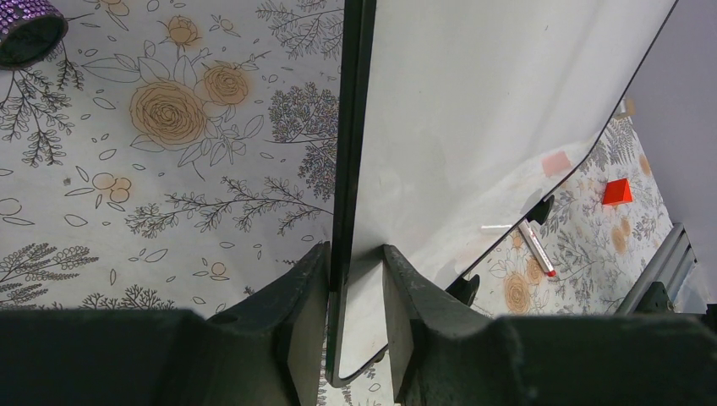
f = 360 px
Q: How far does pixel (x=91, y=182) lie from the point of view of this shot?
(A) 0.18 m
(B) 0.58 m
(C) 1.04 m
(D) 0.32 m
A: A
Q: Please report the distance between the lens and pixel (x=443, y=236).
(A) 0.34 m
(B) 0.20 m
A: B
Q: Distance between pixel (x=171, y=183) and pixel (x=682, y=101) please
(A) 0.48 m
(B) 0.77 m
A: B
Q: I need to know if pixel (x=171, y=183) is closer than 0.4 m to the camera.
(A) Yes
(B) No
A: A
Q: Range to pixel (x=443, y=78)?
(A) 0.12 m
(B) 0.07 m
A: A
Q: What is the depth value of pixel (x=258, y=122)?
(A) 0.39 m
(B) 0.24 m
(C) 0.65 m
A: B
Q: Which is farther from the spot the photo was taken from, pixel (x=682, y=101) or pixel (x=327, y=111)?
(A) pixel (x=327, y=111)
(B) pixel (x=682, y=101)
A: B
